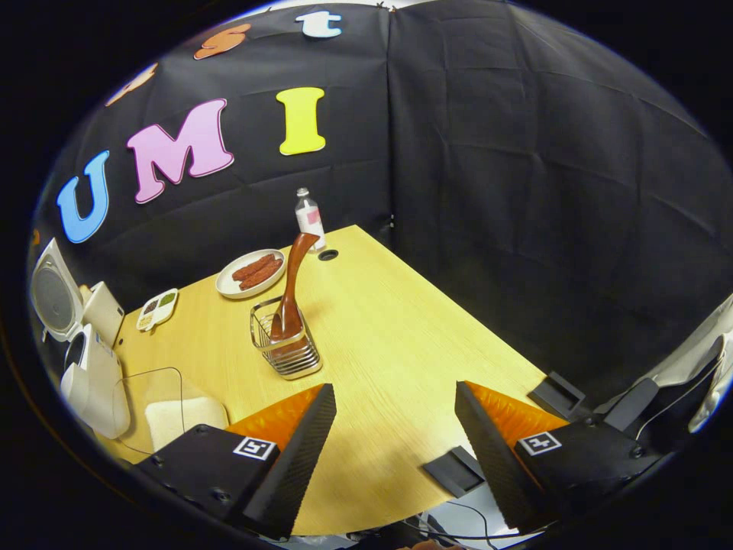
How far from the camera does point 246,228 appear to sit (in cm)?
75.8

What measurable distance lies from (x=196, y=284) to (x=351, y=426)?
655mm

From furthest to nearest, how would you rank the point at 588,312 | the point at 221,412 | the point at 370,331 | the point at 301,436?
the point at 588,312 > the point at 370,331 > the point at 221,412 > the point at 301,436

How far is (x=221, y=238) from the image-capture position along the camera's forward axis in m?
0.72

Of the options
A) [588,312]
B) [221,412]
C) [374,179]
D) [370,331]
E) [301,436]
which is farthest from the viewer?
[374,179]

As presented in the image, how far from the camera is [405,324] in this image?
1.322ft

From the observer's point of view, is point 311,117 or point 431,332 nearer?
point 431,332

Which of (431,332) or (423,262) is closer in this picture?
(431,332)

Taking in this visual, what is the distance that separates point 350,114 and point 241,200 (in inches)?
20.91

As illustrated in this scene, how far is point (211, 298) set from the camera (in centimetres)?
55.5

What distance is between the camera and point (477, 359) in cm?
31.5

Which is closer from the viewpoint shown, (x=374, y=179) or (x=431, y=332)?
(x=431, y=332)

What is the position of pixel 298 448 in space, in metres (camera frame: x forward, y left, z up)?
(0.073, 0.030, -0.078)

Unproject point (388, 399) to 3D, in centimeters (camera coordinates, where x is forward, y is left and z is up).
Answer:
(28.5, -2.5, -18.4)

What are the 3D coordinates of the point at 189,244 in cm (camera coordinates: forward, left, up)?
(66.4, 59.8, 12.0)

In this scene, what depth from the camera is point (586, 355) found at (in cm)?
53.1

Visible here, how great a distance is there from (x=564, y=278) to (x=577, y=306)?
113 mm

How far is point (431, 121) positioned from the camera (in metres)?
0.71

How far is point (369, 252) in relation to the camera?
2.101ft

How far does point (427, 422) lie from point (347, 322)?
238mm

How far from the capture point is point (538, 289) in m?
0.65

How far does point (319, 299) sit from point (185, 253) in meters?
0.57

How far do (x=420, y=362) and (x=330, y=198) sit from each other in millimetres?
754
